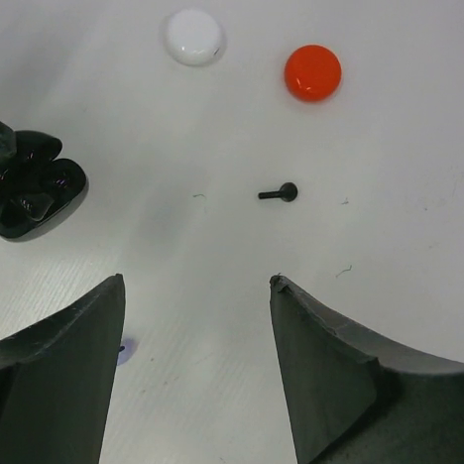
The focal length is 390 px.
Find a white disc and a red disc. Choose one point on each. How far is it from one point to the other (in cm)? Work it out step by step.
White disc: pixel (194, 37), depth: about 32.8 cm
Red disc: pixel (313, 68), depth: about 32.6 cm
Offset across the image: about 10.5 cm
Depth offset = 32.8 - 32.6 = 0.2 cm
Distance = sqrt(offset across the image^2 + depth offset^2) = sqrt(10.5^2 + 0.2^2) = 10.5 cm
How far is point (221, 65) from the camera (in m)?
0.342
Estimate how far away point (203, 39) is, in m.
0.328
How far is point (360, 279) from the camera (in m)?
0.318
